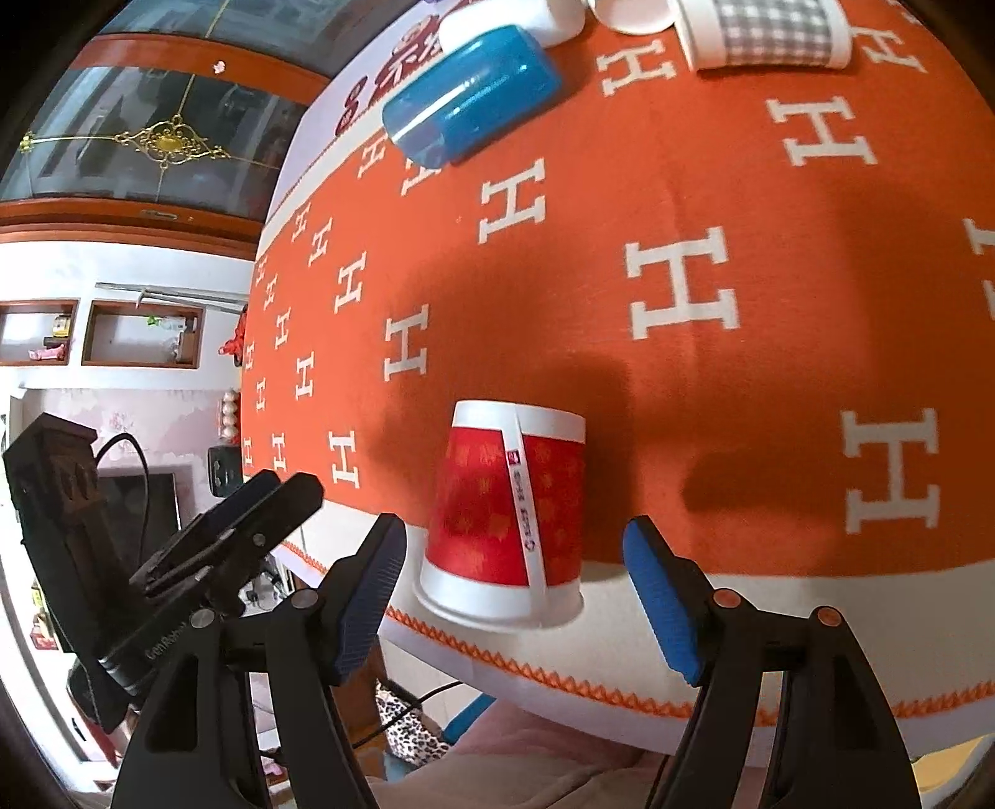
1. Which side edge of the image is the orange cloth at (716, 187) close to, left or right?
Right
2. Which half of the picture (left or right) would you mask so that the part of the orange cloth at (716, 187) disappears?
Right
